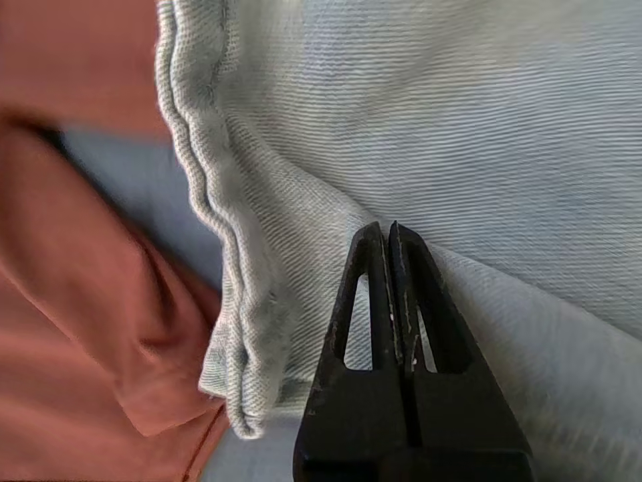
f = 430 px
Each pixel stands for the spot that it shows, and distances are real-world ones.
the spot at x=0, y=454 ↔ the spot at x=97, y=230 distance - 6.9 inches
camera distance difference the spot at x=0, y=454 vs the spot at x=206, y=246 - 2.6 inches
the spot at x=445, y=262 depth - 5.9 inches
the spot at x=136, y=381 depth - 8.0 inches
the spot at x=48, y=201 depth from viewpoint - 8.1 inches
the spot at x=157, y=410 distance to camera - 7.9 inches
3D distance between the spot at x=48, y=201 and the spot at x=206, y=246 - 3.0 inches
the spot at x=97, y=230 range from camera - 8.0 inches
